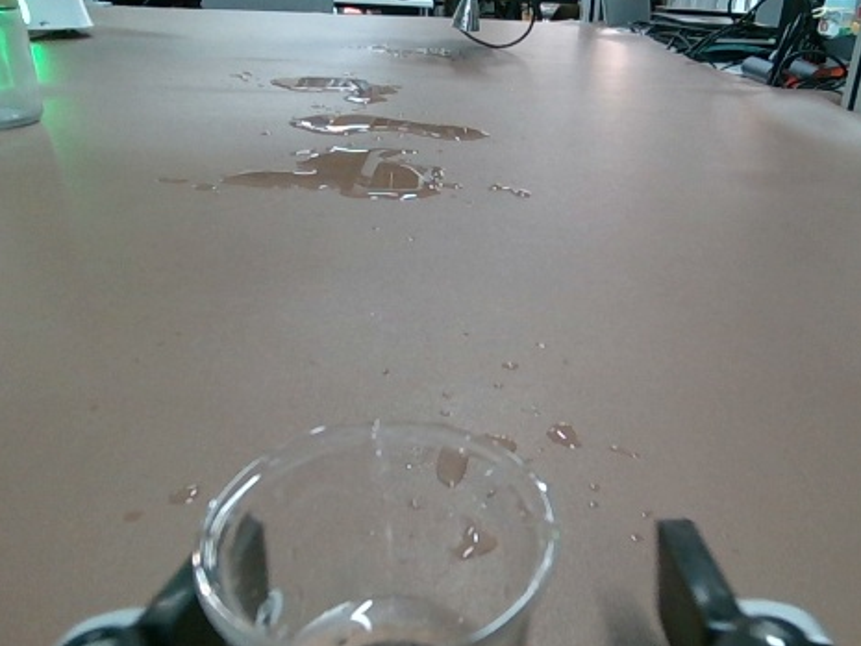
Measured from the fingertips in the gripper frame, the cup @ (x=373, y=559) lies 0.020 m to the left, 0.007 m down and 0.000 m forward.
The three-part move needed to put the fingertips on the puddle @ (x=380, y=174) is 0.069 m to the left, 0.087 m up and 0.322 m forward.
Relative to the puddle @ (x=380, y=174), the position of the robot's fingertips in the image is lower.
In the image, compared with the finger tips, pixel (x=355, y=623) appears lower.
